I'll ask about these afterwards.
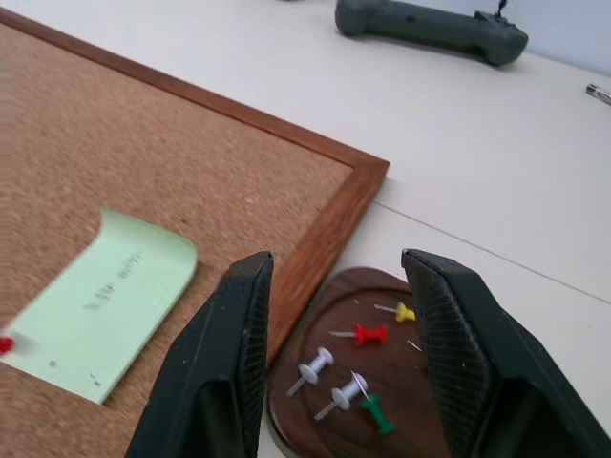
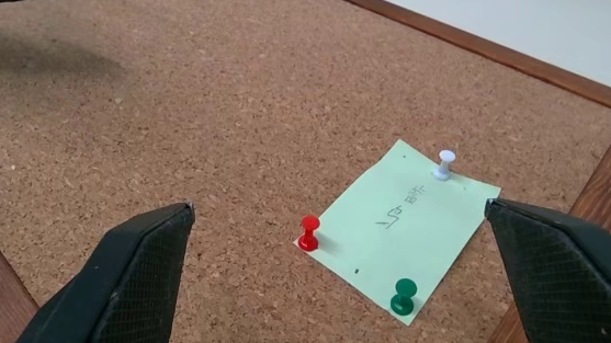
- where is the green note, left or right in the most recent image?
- right
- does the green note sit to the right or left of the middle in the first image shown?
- left
